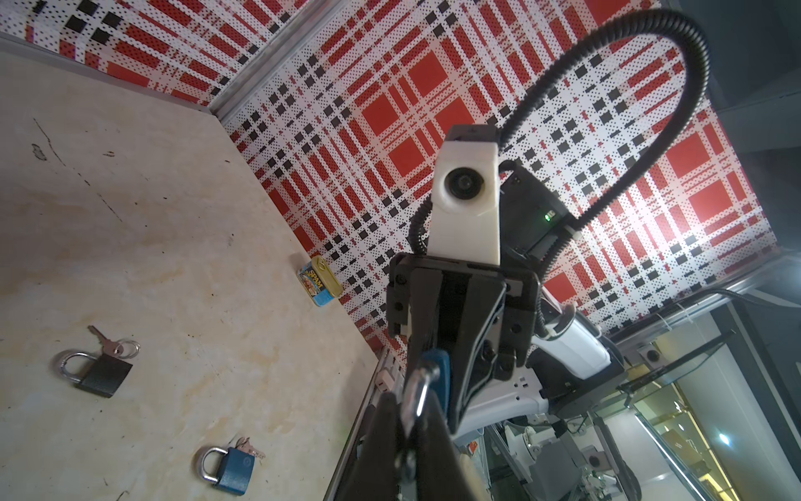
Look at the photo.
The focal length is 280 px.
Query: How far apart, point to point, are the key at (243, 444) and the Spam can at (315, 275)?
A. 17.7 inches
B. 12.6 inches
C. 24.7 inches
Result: B. 12.6 inches
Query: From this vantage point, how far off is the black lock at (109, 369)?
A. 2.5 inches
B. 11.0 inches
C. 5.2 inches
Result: B. 11.0 inches
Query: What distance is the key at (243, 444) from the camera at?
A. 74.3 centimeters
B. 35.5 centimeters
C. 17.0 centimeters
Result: B. 35.5 centimeters
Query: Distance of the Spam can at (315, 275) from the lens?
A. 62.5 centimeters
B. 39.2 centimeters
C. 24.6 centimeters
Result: A. 62.5 centimeters
